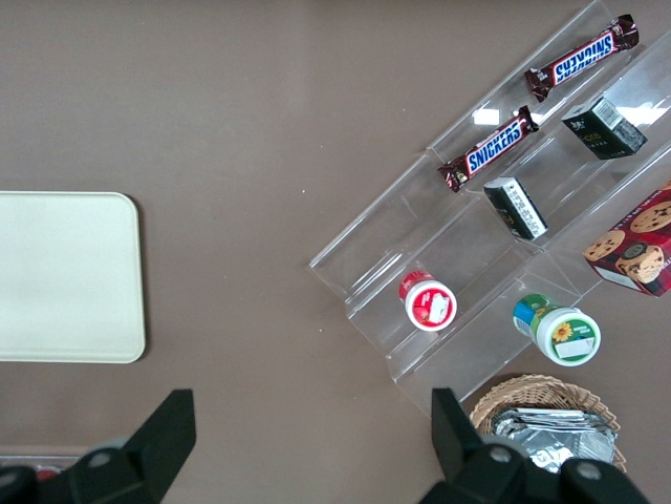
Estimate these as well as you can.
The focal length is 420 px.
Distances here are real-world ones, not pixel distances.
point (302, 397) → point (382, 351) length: 14.5 cm
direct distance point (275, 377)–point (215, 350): 10.0 cm
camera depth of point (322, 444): 65.3 cm
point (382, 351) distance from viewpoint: 61.4 cm
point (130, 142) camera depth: 59.1 cm
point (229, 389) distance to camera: 64.3 cm
